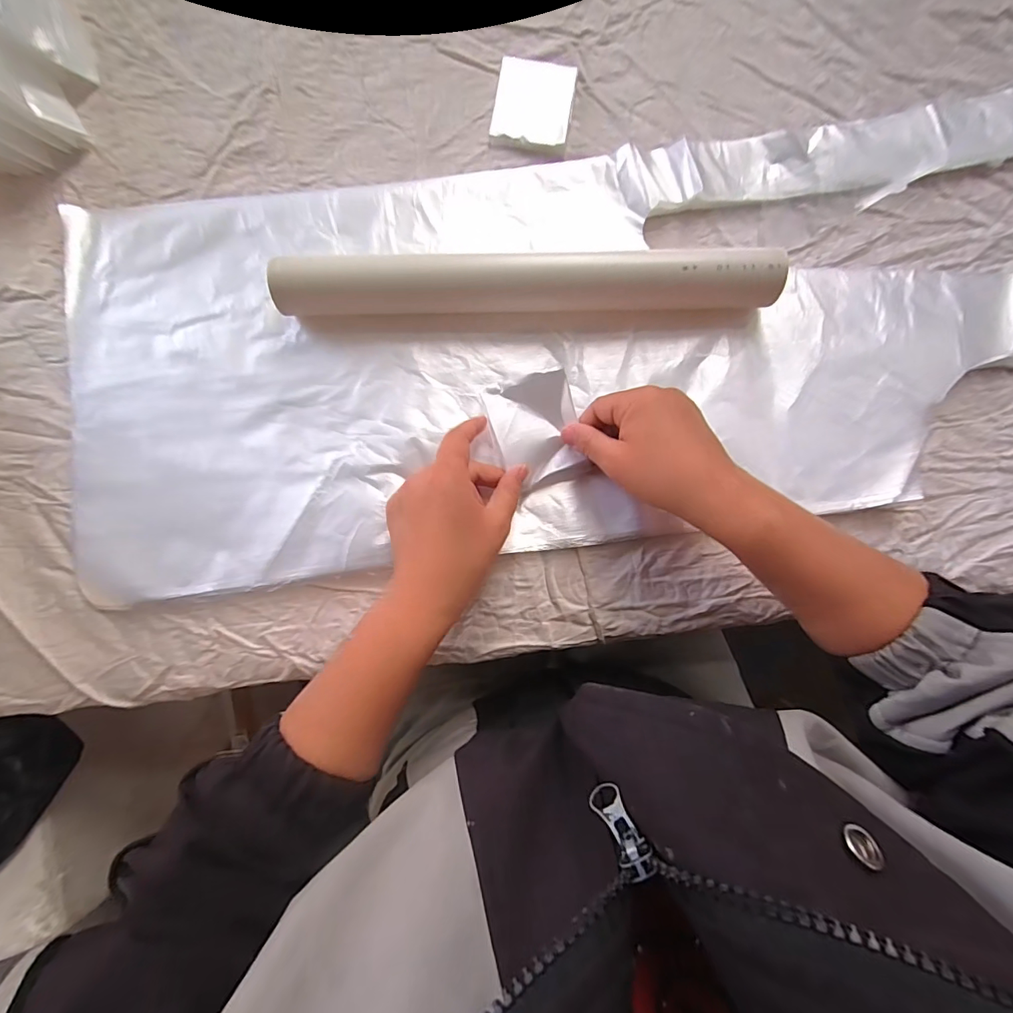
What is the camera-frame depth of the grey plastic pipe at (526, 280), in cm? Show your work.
Edges: (267, 289), (786, 277)
Actual size across the line of sight ≈ 38.0 cm
Size in the image = √((786 - 267)² + (289 - 277)²) = 519 px
Focal length ≈ 450 px
Depth = focal length · actual size / size in the image = 450 · 38.0 / 519 = 32.9 cm
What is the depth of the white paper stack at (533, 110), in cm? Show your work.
Edges: (542, 61), (526, 149)
Actual size across the line of sight ≈ 7.5 cm
Size in the image = √((542 - 526)² + (149 - 61)²) = 89 px
Depth = focal length · actual size / size in the image = 450 · 7.5 / 89 = 37.9 cm
